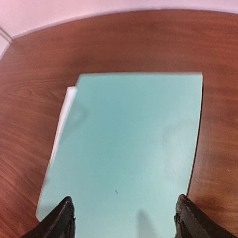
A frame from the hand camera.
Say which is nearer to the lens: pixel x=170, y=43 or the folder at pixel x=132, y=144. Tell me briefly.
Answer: Going with the folder at pixel x=132, y=144.
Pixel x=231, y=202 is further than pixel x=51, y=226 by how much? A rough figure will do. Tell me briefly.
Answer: Something like 11 cm.
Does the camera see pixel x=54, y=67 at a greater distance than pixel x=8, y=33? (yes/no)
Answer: No.
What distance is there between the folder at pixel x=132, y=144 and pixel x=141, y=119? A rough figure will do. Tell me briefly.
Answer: Close to 4 cm.
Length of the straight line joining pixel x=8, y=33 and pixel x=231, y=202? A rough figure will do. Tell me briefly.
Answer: Close to 97 cm.
